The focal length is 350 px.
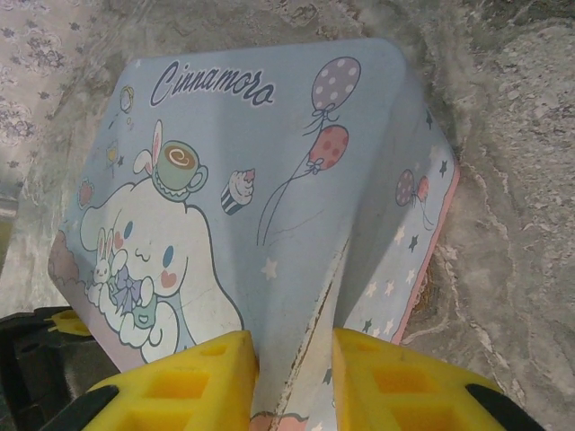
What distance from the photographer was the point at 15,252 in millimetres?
460

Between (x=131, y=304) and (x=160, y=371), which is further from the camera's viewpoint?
(x=131, y=304)

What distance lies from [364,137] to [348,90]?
0.01m

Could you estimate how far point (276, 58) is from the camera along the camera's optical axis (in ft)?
0.37

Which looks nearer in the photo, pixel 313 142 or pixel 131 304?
pixel 313 142

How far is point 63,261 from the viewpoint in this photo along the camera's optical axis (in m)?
0.18

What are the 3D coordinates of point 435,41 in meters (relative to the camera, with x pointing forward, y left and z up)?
(0.168, -0.071, 0.084)

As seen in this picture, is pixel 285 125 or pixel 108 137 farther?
pixel 108 137

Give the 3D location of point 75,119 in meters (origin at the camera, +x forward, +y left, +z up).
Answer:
(0.454, 0.279, 0.126)

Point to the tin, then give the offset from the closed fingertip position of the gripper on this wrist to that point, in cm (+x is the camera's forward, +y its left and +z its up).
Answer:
(269,162), offset (0.9, 0.7, 5.1)

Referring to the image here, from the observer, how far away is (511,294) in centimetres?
12.5

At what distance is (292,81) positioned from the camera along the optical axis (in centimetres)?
10.5

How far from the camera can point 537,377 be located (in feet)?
0.38

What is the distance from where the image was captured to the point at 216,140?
120 mm

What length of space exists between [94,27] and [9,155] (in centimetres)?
23.4

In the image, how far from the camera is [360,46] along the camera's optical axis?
9.5 centimetres

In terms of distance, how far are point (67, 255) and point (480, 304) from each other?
0.624 ft

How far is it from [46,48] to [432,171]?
2.045 ft
